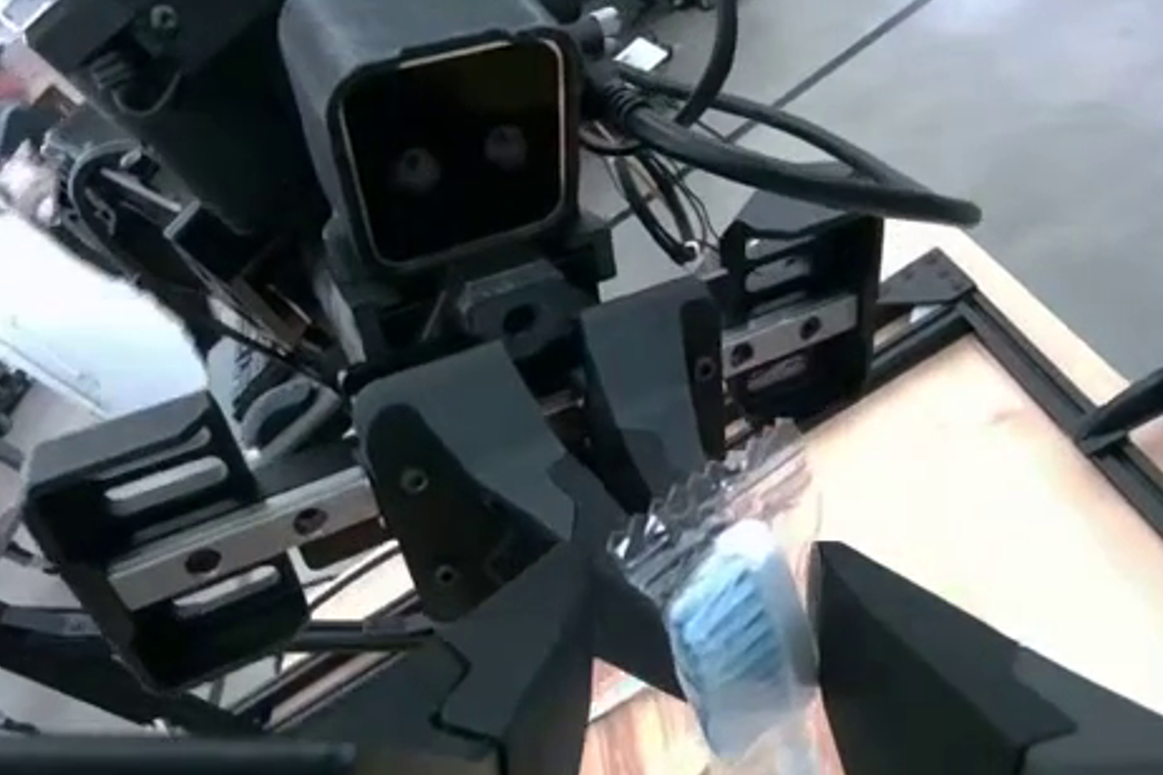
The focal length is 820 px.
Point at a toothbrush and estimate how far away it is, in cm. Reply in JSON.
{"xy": [733, 617], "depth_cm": 9.3}
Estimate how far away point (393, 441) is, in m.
0.14
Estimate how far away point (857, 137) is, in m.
2.46
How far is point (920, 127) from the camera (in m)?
2.30
